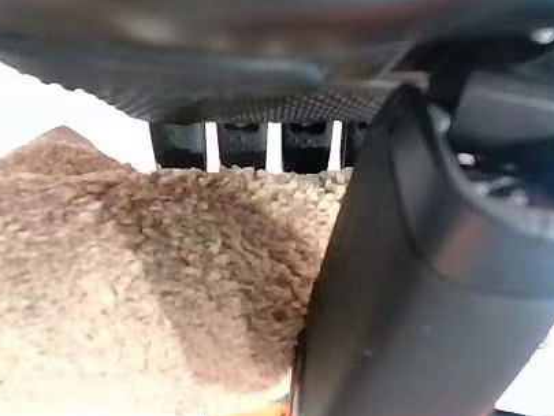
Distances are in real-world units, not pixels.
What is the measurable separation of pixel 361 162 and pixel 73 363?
0.265 feet

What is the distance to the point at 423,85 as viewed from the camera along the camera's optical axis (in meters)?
0.066

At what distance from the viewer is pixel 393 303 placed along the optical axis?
7.2 centimetres

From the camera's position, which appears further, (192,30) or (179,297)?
(179,297)

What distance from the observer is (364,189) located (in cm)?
7.1

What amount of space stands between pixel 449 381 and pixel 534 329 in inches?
0.72

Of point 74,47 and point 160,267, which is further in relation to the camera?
point 160,267

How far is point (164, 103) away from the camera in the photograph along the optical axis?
3.18 inches

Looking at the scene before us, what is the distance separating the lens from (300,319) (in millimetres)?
94

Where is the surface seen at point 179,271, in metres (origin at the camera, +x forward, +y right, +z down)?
(0.094, -0.022, 0.015)

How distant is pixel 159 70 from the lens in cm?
6.6

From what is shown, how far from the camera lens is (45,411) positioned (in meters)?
0.100

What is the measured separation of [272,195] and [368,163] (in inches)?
1.25

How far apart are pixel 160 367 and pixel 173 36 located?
0.250 feet

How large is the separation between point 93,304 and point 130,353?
1.5 cm

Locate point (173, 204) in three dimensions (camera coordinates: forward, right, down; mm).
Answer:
(94, -24, -1)

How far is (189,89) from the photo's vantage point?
0.074 metres

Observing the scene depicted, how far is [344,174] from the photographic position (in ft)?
0.326

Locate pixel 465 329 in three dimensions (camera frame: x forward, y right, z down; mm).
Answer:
(72, 33, 21)

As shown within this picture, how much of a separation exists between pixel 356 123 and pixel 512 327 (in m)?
0.049
